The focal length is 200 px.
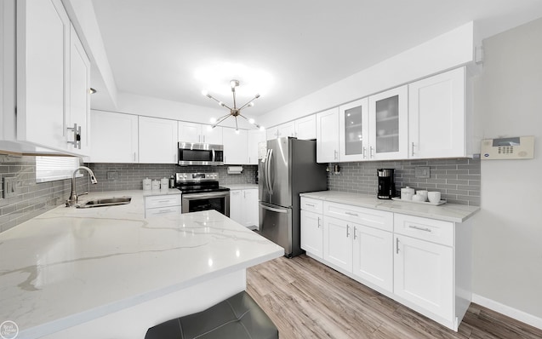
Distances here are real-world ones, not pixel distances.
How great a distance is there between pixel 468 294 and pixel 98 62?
3896mm

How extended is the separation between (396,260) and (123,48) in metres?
3.36

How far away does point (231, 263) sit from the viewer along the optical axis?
31.6 inches

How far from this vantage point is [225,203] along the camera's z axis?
3.64 metres

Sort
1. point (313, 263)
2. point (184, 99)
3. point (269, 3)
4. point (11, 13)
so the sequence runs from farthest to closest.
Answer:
point (184, 99) → point (313, 263) → point (269, 3) → point (11, 13)

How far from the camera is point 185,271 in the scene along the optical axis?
0.74m

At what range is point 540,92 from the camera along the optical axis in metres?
1.64

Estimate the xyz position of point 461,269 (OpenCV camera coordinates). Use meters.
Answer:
(1.64, 0.86, 1.71)

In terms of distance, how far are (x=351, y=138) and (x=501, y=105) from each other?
1340mm

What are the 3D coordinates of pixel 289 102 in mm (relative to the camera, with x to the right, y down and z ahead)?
(335, -1198, 3560)

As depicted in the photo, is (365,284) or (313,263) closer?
(365,284)

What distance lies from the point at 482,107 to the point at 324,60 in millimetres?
1597

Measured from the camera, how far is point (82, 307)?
543 mm

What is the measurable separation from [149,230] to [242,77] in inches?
83.0

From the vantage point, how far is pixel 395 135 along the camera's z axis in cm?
220

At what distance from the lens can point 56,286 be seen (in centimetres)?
64

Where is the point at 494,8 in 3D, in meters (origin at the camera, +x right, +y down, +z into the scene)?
(1.72, -1.23, 1.52)

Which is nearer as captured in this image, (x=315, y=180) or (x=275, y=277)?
(x=275, y=277)

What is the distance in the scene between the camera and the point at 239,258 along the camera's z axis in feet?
2.78

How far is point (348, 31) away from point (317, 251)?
2.54 meters

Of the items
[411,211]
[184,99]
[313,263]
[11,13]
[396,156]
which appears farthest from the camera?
[184,99]

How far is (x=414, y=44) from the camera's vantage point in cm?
194
